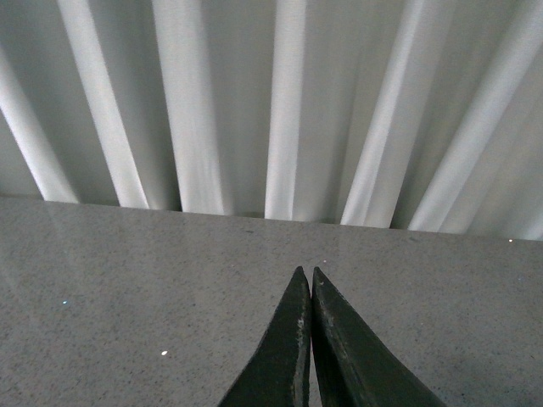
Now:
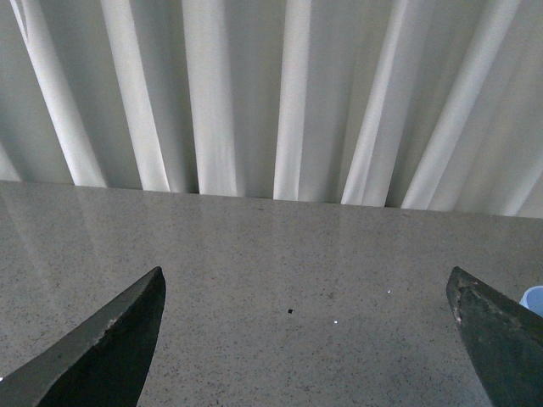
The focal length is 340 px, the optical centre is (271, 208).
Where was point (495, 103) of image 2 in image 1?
[523, 117]
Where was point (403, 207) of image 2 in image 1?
[411, 229]
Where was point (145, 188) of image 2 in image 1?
[122, 204]
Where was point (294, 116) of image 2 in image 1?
[287, 129]
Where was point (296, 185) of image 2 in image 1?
[290, 203]
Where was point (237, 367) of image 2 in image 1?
out of view
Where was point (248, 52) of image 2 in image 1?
[232, 53]
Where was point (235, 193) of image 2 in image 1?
[222, 211]
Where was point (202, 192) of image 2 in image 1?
[185, 210]
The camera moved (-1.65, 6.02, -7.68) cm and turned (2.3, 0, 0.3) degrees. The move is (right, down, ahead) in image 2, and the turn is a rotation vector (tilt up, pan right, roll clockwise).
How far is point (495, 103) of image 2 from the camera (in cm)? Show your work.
Match in image 1: (523, 117)
Lens distortion: small
Corrected for the turn = (523, 117) rotated by (-2.3, 0, -0.3) degrees = (520, 130)
Disparity in y = 130 − 103 = 27 px
Pixels from centre = 130 − 208 = -78 px
Depth = (focal length × move down − pixels from centre × move ahead) / disparity = (340 × 6.02 − (-78) × (-7.68)) / 27 = (2046.8 − 599.04) / 27 = 1447.76 / 27 = 53.6 cm
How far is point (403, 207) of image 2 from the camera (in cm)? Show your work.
Match in image 1: (411, 229)
Lens distortion: small
Corrected for the turn = (411, 229) rotated by (-2.3, 0, -0.3) degrees = (412, 242)
Disparity in y = 242 − 207 = 35 px
Pixels from centre = 242 − 208 = 34 px
Depth = (focal length × move down − pixels from centre × move ahead) / disparity = (340 × 6.02 − 34 × (-7.68)) / 35 = (2046.8 − (-261.12)) / 35 = 2307.92 / 35 = 65.9 cm
